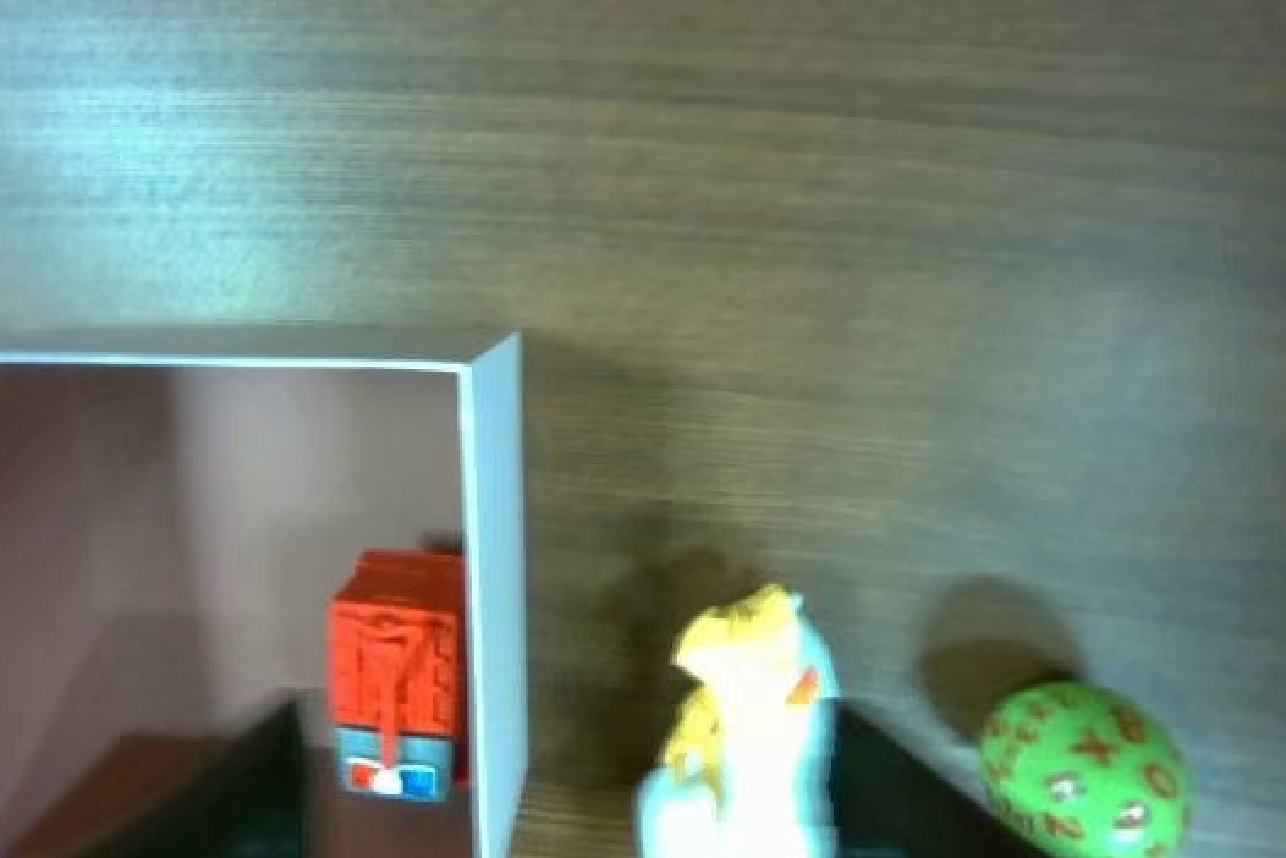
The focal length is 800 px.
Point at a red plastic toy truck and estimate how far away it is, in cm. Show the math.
Pixel: (397, 612)
Edge pixels: (395, 550), (400, 797)
Span in the image = √((400 - 395)² + (797 - 550)²) = 247 px
Actual span ≈ 8.6 cm
Depth = focal length × actual span / span in the image = 800 × 8.6 / 247 = 27.9 cm
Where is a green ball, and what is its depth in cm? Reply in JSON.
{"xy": [1081, 759], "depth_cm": 27.0}
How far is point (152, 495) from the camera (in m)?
0.332
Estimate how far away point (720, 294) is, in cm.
29.4
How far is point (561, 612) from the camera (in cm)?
33.0
